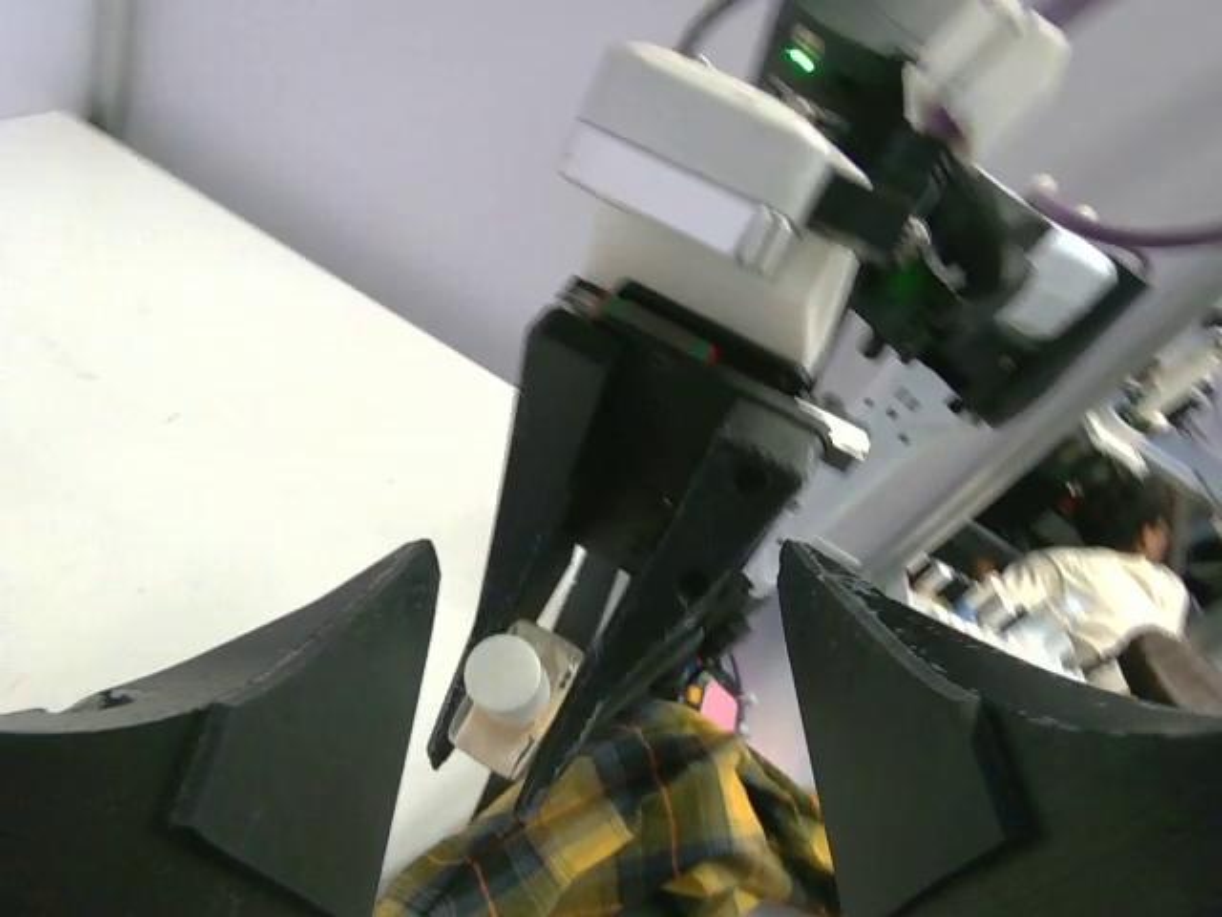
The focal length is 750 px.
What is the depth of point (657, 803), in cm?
47.3
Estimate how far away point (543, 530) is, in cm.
18.5
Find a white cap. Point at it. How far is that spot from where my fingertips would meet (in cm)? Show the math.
Where the fingertips would meet: at (604, 557), depth ≈ 14.9 cm
White cap: at (506, 682), depth ≈ 18.7 cm
Forward = object depth - fingertip depth = 18.7 - 14.9 = 3.8 cm
Right of the fingertips ≈ -2.5 cm
Down from the fingertips ≈ 3.6 cm
Straight-line distance = √(forward² + right² + down²) = √(3.8² + (-2.5)² + 3.6²) = 5.8 cm
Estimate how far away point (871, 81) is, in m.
0.183
